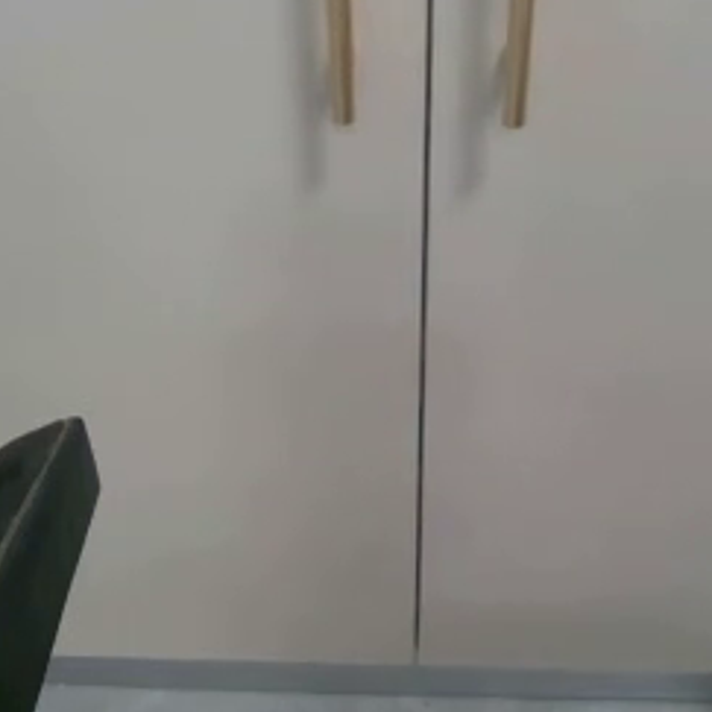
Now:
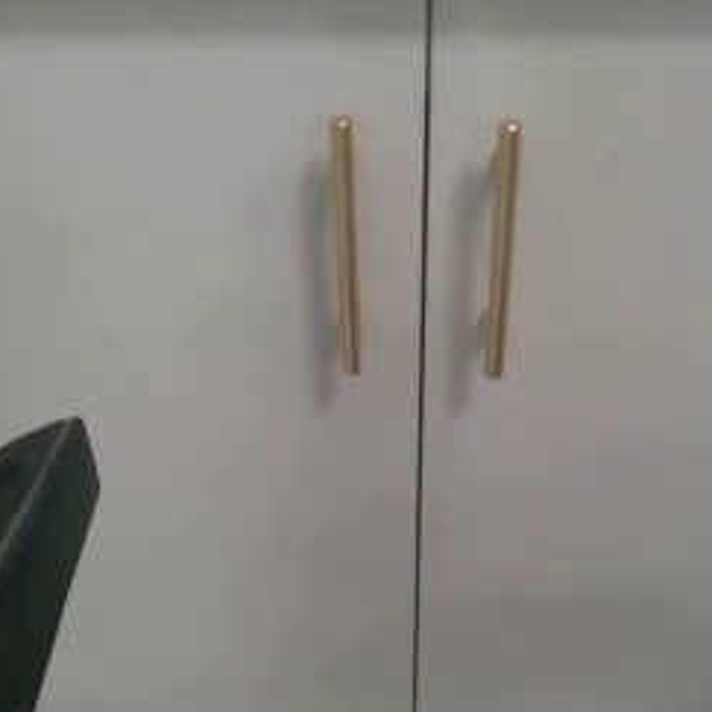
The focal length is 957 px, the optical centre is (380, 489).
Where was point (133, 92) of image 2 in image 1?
out of view
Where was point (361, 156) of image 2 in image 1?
out of view
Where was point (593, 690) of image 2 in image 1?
[619, 570]
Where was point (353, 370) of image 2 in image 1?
[345, 121]
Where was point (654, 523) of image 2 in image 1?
[696, 344]
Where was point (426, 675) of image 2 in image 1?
[430, 552]
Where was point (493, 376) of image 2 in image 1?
[514, 126]
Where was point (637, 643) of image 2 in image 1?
[671, 508]
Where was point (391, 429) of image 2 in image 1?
[390, 216]
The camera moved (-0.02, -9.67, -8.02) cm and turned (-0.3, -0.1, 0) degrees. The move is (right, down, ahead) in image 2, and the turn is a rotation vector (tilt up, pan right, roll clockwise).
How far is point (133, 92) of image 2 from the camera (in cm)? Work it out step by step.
Same point in image 1: out of view, so can't triangulate
Estimated depth ≈ 39.9 cm
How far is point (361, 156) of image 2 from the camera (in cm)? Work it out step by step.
Same point in image 1: out of view, so can't triangulate
Estimated depth ≈ 41.6 cm
